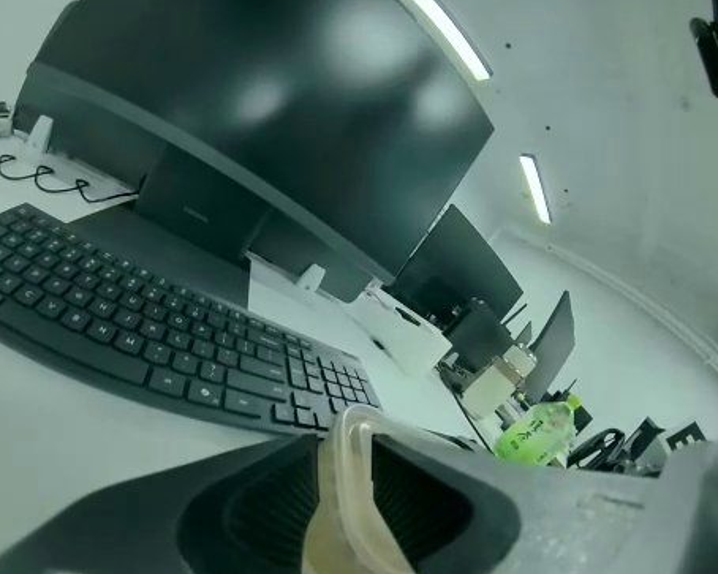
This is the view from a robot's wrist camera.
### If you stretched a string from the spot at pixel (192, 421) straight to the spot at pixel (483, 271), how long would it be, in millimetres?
995

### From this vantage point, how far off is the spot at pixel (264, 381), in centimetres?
16.3

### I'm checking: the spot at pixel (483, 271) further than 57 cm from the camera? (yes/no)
Yes

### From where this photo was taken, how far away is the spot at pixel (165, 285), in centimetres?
16.6

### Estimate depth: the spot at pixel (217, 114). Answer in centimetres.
18.3

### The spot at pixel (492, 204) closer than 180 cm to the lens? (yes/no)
No

